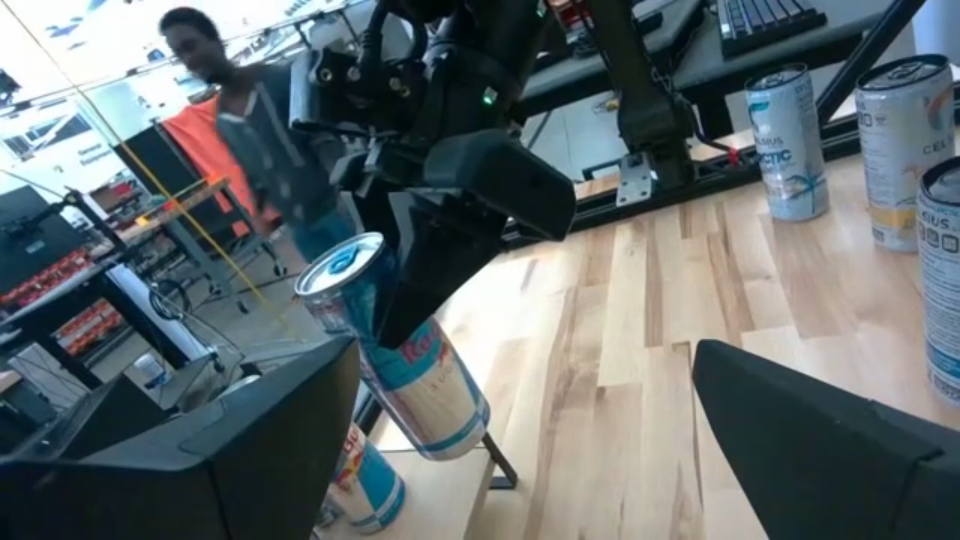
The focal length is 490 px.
<question>If the white can at pixel (935, 200) tows the blue-and-white can at pixel (417, 380) behind it, which way is the pair heading in the image, right or left?</question>
<answer>right</answer>
<question>When passing the white can at pixel (935, 200) over to the blue-and-white can at pixel (417, 380), does the object travel leftward in the photo?</question>
<answer>yes</answer>
<question>Measuring in pixels up from the bottom edge of the photo, is the blue-and-white can at pixel (417, 380) at a greater height than the white can at pixel (935, 200)?</question>
<answer>no</answer>
